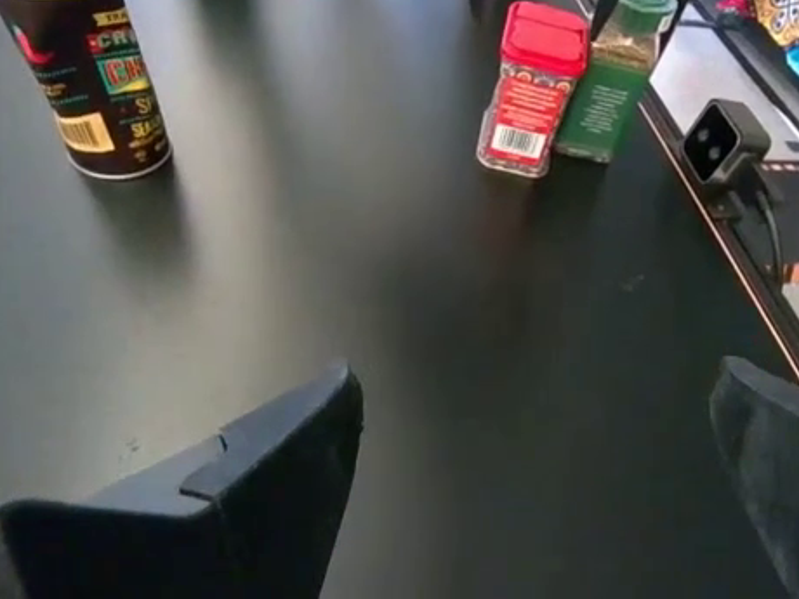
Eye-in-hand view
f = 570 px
- How about the red box seen at x=532, y=87, does it exceed 0.87 inches across?
- yes
- How long is the red box seen at x=532, y=87, measured along its longest visible side?
- approximately 3.8 inches
